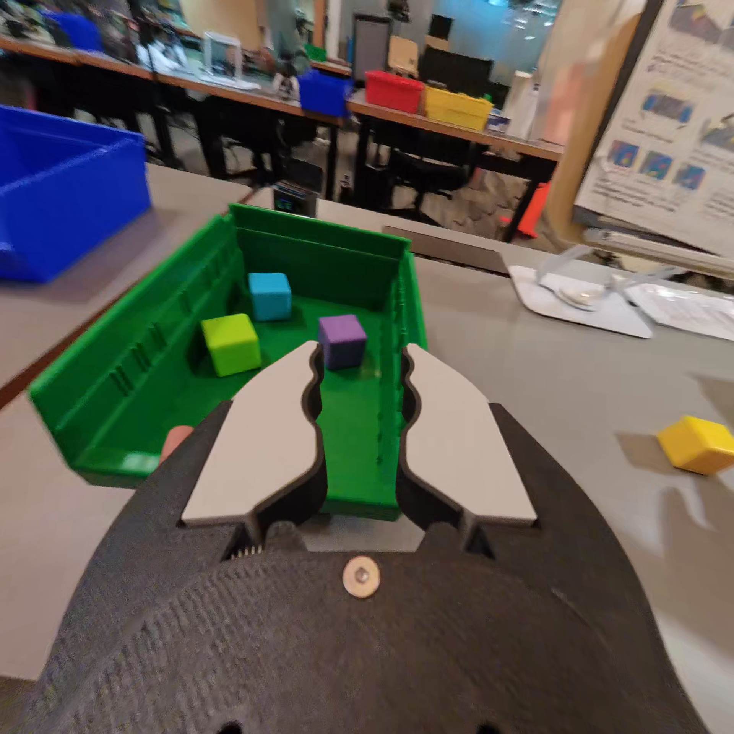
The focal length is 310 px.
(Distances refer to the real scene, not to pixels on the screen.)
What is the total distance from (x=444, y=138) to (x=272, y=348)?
1.764 metres

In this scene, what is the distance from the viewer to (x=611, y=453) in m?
0.327

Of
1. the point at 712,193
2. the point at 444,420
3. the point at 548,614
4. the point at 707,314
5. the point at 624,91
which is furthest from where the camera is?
the point at 707,314

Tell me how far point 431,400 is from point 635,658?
61mm

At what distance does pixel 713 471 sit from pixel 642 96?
42.3 centimetres

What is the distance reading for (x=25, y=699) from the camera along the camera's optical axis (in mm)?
154

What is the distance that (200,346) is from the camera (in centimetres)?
30.4

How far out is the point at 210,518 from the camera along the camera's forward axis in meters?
0.062

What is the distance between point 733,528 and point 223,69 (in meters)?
2.291

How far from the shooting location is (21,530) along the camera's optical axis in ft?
0.641

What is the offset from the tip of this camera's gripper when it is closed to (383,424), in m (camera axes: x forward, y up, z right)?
(0.140, -0.062, 0.017)

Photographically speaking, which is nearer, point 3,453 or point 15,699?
point 15,699

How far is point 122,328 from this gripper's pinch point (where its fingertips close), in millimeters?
171

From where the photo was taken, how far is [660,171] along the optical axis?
37.1cm

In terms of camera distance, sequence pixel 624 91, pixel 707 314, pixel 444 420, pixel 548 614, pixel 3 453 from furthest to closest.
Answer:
pixel 707 314 > pixel 624 91 > pixel 3 453 > pixel 444 420 > pixel 548 614

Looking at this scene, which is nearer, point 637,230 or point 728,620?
point 728,620

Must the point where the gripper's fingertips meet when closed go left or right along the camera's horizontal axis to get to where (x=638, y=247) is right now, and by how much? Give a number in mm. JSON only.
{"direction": "right", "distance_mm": 352}

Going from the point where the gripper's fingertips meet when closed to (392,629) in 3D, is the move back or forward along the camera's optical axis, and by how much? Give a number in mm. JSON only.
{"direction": "back", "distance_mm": 100}

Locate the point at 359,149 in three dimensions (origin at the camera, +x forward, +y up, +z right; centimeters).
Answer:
(178.4, 126.1, -4.1)

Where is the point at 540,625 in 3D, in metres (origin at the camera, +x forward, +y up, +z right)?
(0.045, -0.038, 0.025)

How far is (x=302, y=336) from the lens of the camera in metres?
0.363

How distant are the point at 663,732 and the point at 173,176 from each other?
34.12 inches

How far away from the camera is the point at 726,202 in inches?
14.90

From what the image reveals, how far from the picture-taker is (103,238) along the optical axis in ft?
1.427

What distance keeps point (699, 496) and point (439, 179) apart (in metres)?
2.089

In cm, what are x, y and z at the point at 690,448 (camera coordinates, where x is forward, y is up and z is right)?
(31.8, -8.4, 33.4)
